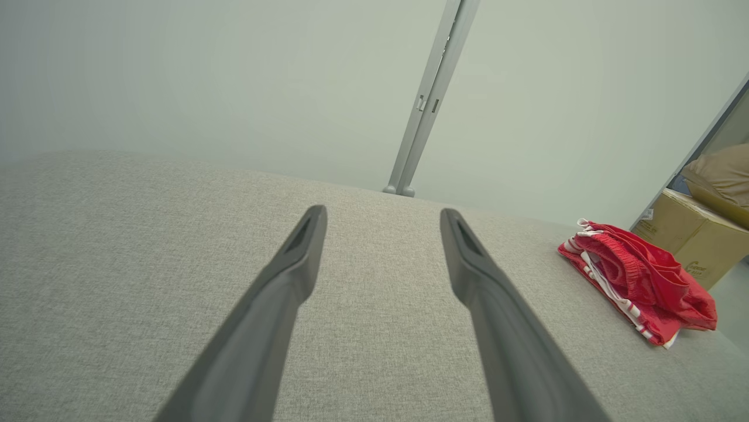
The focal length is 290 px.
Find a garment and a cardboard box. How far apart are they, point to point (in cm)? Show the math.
Garment: at (635, 273), depth ≈ 33.6 cm
Cardboard box: at (690, 226), depth ≈ 86.9 cm
Gap across the image ≈ 70.0 cm
Depth gap = 86.9 - 33.6 = 53.3 cm
Straight-line distance = sqrt(gap across the image^2 + depth gap^2) = sqrt(70.0^2 + 53.3^2) = 88.0 cm
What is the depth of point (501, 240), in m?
0.421
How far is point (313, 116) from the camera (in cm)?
63.9
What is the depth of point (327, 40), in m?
0.563
